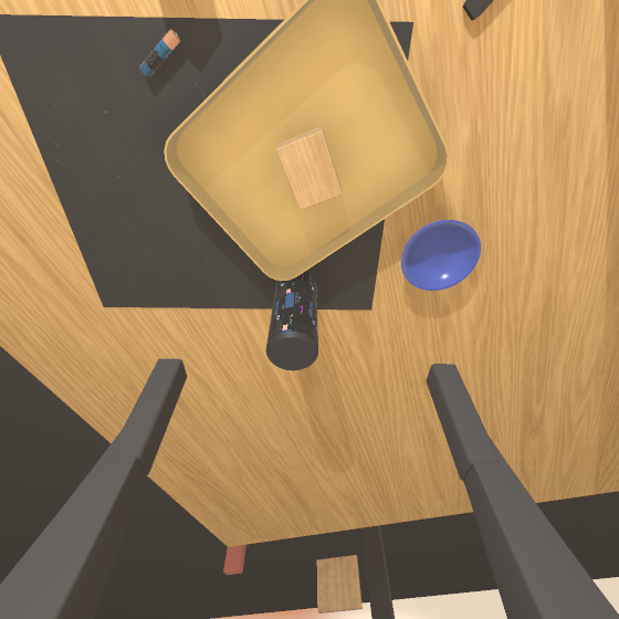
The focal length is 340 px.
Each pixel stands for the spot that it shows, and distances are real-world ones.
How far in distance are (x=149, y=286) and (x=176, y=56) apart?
0.857ft

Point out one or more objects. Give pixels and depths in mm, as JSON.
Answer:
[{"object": "bowl", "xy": [440, 254], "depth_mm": 419}, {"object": "can", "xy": [294, 324], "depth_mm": 336}, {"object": "battery", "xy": [159, 53], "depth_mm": 299}, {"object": "block", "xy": [310, 168], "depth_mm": 331}, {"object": "tray", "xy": [294, 96], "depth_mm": 324}]

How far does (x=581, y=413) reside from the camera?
1.978ft

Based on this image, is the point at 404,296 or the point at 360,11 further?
the point at 404,296

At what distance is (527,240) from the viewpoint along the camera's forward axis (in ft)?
1.354

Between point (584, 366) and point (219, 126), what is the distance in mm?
623

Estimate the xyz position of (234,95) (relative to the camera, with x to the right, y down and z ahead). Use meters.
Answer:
(-0.071, -0.204, 0.323)

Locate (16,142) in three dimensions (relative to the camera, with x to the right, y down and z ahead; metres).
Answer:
(-0.304, -0.173, 0.350)

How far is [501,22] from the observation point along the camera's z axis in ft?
0.971

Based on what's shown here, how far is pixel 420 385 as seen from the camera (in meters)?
0.560

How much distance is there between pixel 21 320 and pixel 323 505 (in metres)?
0.703

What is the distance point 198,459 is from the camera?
26.98 inches

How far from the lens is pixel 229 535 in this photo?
2.920ft

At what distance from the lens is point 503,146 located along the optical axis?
1.157 feet

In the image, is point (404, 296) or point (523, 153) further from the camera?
point (404, 296)

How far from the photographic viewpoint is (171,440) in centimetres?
64.9

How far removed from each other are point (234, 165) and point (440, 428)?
560 millimetres

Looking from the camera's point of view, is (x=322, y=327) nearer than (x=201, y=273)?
No
